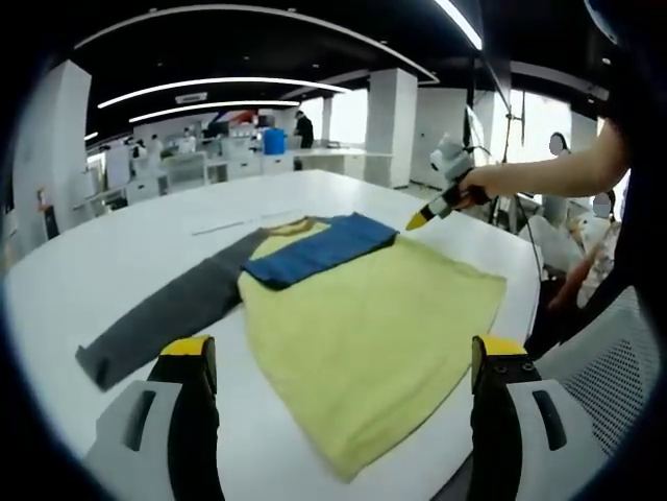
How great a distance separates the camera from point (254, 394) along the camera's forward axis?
152mm

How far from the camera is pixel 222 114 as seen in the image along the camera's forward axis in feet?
16.75

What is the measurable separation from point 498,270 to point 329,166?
313.8 cm

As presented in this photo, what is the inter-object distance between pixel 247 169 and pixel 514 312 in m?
2.51

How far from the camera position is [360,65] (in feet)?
11.99

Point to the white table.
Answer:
[93, 271]

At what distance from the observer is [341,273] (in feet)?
1.07

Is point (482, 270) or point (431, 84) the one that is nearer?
point (482, 270)

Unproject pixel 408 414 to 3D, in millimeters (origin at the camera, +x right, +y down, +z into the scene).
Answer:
(55, 143, 141)

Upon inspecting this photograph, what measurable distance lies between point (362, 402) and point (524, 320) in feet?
0.87

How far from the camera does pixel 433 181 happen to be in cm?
485.3

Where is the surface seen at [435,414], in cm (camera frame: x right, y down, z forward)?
(8.1, 14.8, 13.8)

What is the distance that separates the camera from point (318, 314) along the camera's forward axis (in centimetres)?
24.8

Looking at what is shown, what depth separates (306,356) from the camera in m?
0.20

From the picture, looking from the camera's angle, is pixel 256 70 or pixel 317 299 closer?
pixel 317 299

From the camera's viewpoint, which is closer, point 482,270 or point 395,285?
point 395,285

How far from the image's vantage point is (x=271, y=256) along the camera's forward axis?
0.35 metres

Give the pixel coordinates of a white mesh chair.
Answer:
(615, 356)

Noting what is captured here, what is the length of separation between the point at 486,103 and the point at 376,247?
203.31 inches
